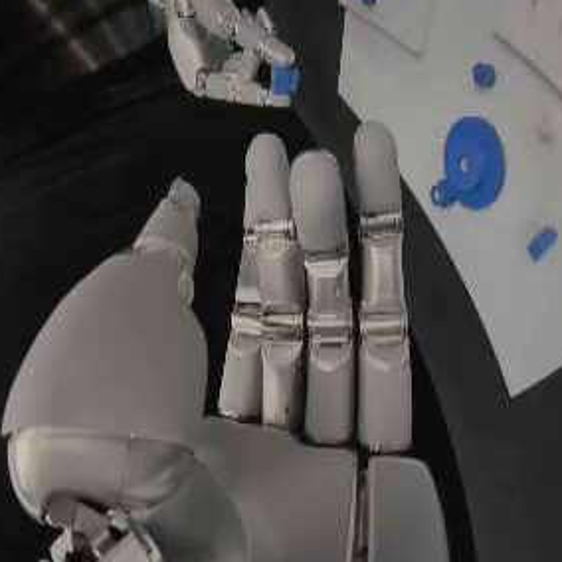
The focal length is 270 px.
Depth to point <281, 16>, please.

Approx. 18.6 inches.

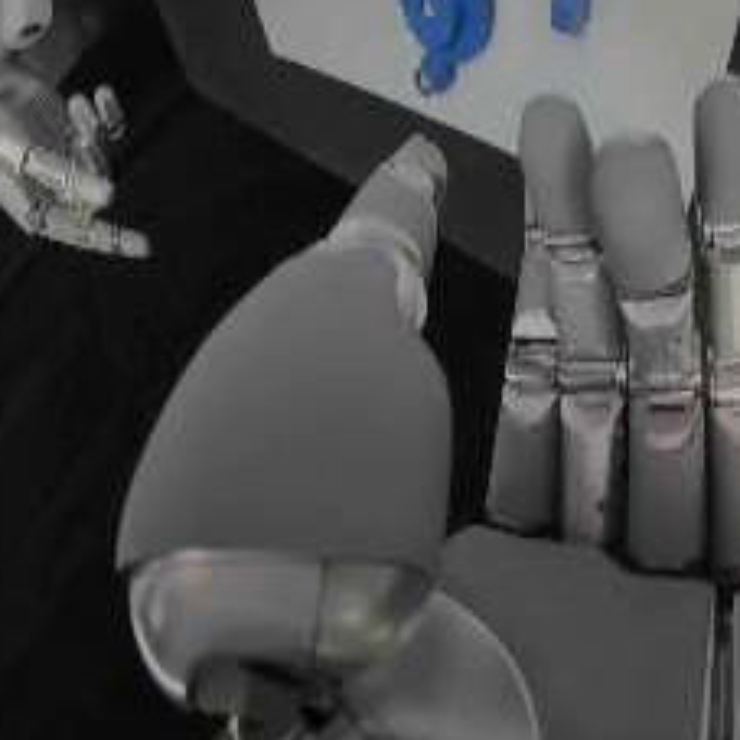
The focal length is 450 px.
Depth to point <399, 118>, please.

Approx. 12.3 inches.

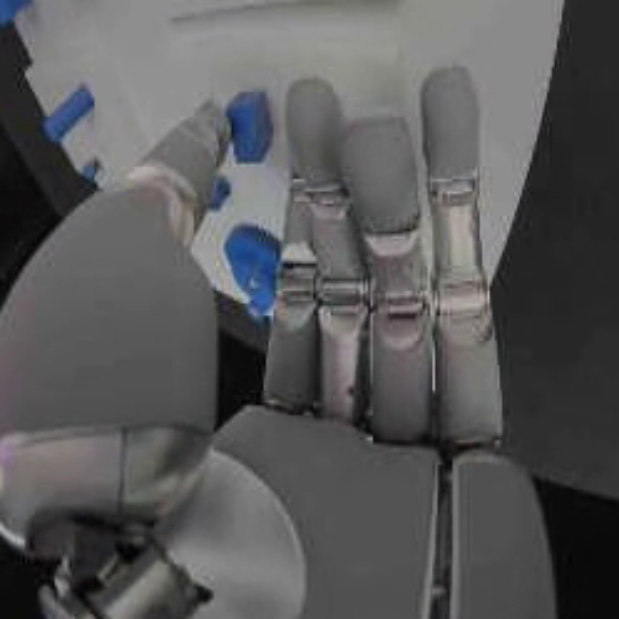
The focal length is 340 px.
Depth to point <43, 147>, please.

Approx. 13.9 inches.

